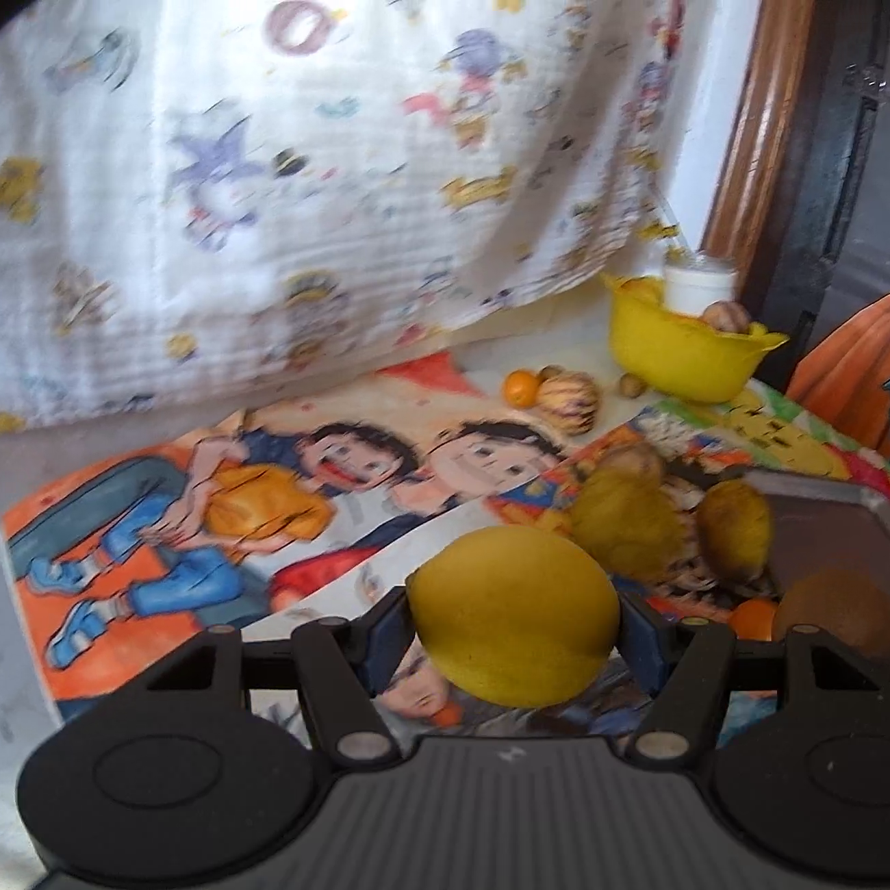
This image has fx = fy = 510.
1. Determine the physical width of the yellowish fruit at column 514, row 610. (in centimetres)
approx. 5.4 centimetres
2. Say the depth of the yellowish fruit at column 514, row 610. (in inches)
approx. 5.0 inches
